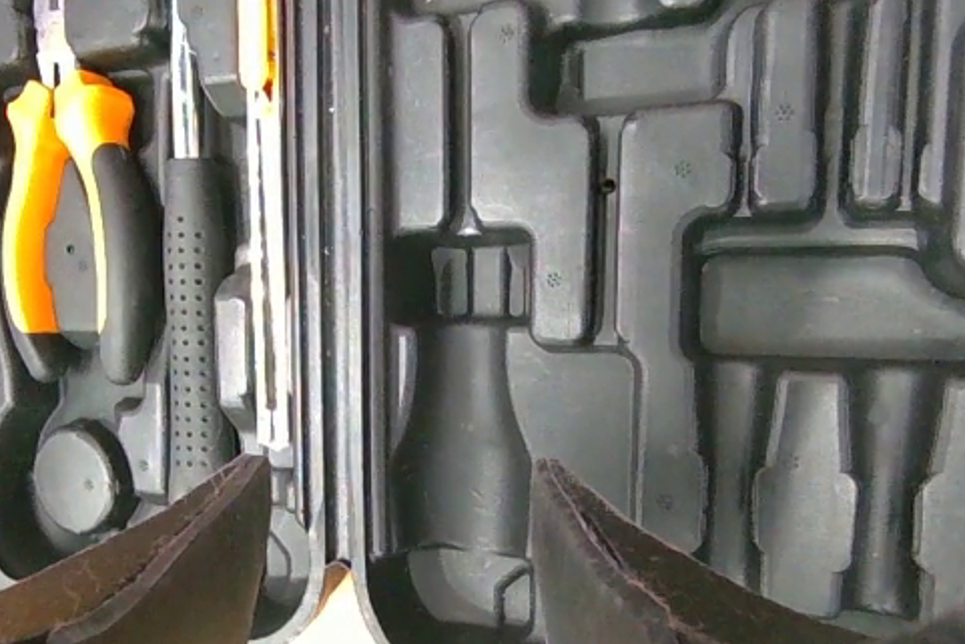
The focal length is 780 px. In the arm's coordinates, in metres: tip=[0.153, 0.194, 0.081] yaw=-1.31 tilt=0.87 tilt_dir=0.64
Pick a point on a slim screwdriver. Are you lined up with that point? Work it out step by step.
Slim screwdriver: at (259, 83)
Going straight down, the gripper lands at: (492, 439)
Offset right in the picture ≈ -0.059 m
Offset up in the picture ≈ 0.091 m
Picture right, in the arm's axes = (cos(yaw), sin(yaw)) = (cos(-1.31), sin(-1.31)) = (0.258, -0.966)
Picture up, in the arm's axes = (-sin(yaw), cos(yaw)) = (0.966, 0.258)
Move = offset right × picture right + offset up × picture up = -0.059 × (0.258, -0.966) + 0.091 × (0.966, 0.258) = (0.073, 0.080) m
New position = tip + move = (0.153, 0.194) + (0.073, 0.080) = (0.226, 0.274) m
Distance to move = √(0.073² + 0.080²) = 0.108 m
Lined up (within 0.02 m)? 0.108 ≥ 0.02, so no
